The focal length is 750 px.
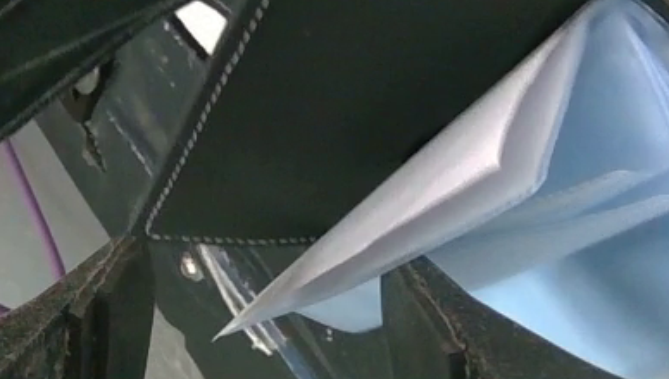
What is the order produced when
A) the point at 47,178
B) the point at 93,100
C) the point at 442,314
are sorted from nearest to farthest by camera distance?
the point at 442,314 < the point at 93,100 < the point at 47,178

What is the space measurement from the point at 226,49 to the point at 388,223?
44 mm

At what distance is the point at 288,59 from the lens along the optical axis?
0.138 metres

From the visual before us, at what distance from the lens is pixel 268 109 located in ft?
0.488

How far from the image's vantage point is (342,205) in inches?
7.39

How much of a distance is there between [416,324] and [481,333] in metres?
0.013

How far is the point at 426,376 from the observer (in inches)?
3.87

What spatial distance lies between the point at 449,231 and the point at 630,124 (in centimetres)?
4.2

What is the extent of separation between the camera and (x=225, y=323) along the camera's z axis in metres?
0.296

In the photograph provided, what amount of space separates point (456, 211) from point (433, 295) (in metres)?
0.022

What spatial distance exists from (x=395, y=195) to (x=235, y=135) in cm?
3.6

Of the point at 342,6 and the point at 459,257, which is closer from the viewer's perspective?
the point at 342,6

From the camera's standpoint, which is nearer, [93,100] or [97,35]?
[97,35]

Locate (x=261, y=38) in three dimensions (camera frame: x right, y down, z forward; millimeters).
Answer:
(-13, -27, 131)

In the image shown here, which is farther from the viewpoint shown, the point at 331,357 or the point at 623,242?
the point at 331,357

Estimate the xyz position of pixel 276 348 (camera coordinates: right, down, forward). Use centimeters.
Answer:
(-2.2, 5.8, 27.6)

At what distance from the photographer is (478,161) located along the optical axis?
0.123 meters

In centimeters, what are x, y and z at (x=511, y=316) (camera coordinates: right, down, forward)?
(4.3, 3.1, 19.0)

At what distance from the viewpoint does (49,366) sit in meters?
0.086

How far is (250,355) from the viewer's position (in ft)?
0.949

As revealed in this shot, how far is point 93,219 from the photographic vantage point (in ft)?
1.185

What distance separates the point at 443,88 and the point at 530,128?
0.033m

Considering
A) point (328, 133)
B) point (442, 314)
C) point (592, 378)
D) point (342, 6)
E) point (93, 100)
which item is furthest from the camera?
point (93, 100)
